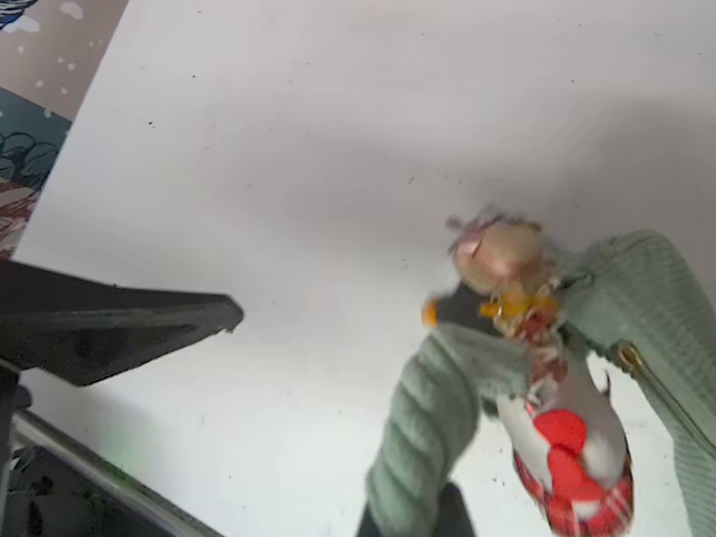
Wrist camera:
[INFO] nearer to lens (the spot at (618, 456) / the spot at (37, 54)): spot at (618, 456)
[INFO] d(the spot at (367, 27), the sage-green ribbed-fabric strap @ (408, 423)) (centimeters): 55.6
[INFO] depth to the sage-green ribbed-fabric strap @ (408, 423) (centimeters): 9.6
[INFO] the spot at (319, 27) range from camera (centimeters): 63.0
[INFO] depth to the spot at (283, 99) (centimeters): 63.1
[INFO] the spot at (367, 27) distance to camera (centimeters): 60.2
